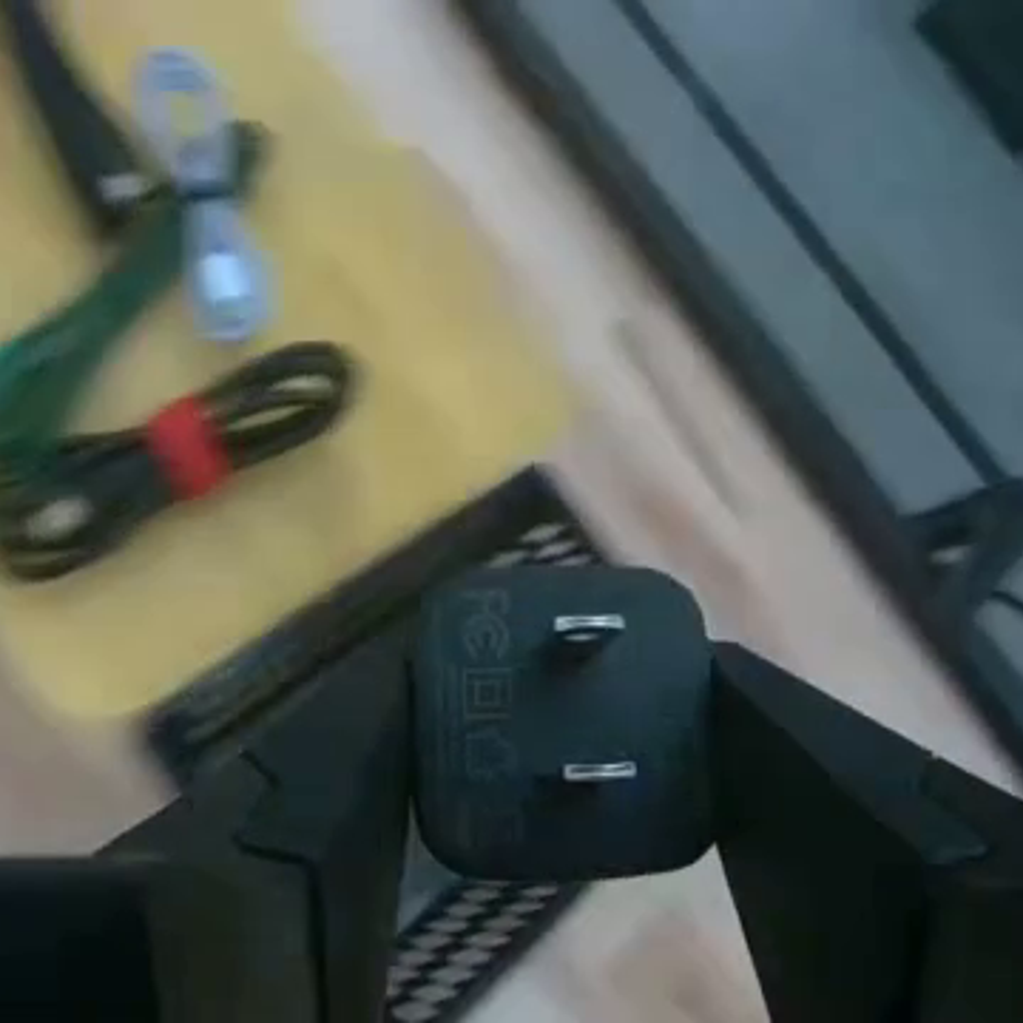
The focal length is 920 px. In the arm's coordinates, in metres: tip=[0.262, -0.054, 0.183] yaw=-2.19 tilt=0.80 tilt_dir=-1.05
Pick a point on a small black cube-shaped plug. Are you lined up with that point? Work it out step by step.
Small black cube-shaped plug: pixel (564, 652)
Going straight down, the gripper lands at: (556, 674)
Gap right in the picture ≈ -0.008 m
Gap up in the picture ≈ -0.001 m
Picture right, in the arm's axes = (cos(yaw), sin(yaw)) = (cos(-2.19), sin(-2.19)) = (-0.580, -0.814)
Picture up, in the arm's axes = (-sin(yaw), cos(yaw)) = (0.814, -0.580)
Move = gap right * picture right + gap up * picture up = -0.008 * (-0.580, -0.814) + (-0.001) * (0.814, -0.580) = (0.004, 0.007) m
Target = tip + move = (0.262, -0.054) + (0.004, 0.007) = (0.266, -0.047) m
Length of the move = sqrt(0.004^2 + 0.007^2) = 0.008 m
Lined up (within 0.02 m)? 0.008 < 0.02, so yes
